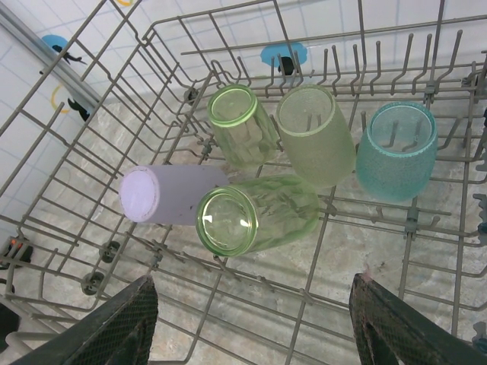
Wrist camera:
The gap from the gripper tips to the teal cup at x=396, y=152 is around 20.4 centimetres.
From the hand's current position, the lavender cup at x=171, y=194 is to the left.
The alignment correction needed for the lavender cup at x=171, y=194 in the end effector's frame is 8.3 centimetres left and 7.5 centimetres down.
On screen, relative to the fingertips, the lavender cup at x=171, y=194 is higher.
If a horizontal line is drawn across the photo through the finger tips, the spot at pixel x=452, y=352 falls below it.
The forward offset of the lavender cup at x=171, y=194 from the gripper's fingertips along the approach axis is 20.5 centimetres.
